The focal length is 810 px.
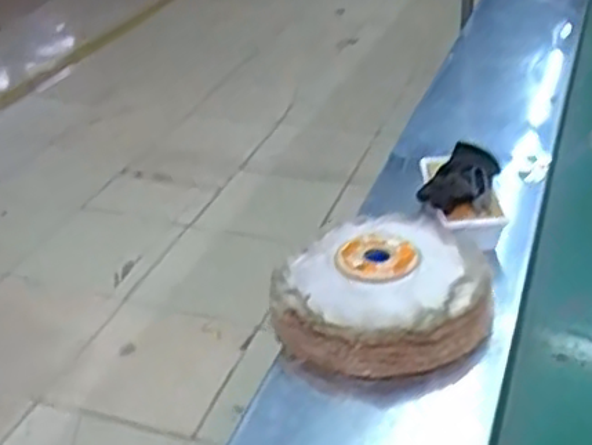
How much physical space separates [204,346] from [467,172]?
112.5 centimetres

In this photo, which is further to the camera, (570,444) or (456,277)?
(456,277)

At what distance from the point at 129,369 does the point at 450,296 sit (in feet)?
4.28

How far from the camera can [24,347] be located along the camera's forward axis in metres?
2.04

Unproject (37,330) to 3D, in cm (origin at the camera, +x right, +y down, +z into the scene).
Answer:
(-67.3, 28.3, 208.3)

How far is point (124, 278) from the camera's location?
7.463 feet

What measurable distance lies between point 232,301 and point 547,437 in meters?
1.38

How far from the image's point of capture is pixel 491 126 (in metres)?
1.33

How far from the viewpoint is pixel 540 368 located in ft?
2.75

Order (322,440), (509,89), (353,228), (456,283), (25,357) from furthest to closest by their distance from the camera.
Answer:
(25,357)
(509,89)
(353,228)
(456,283)
(322,440)

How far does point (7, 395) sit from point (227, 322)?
0.55 m

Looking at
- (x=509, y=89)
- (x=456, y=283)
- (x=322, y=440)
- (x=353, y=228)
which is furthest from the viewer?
(x=509, y=89)

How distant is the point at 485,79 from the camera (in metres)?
1.42

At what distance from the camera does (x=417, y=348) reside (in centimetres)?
80.1

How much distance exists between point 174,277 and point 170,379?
1.244 ft

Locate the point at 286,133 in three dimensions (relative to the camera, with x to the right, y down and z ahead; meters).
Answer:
(-0.035, -0.321, 2.911)

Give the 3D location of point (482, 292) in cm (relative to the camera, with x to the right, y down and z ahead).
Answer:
(19.5, 7.3, 85.4)

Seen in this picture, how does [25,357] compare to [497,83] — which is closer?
[497,83]

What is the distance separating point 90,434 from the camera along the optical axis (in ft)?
5.90

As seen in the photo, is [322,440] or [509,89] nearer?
[322,440]

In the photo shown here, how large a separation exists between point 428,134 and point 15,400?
47.70 inches

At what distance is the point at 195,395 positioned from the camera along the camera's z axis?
1.90 metres

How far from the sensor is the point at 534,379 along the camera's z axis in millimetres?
827
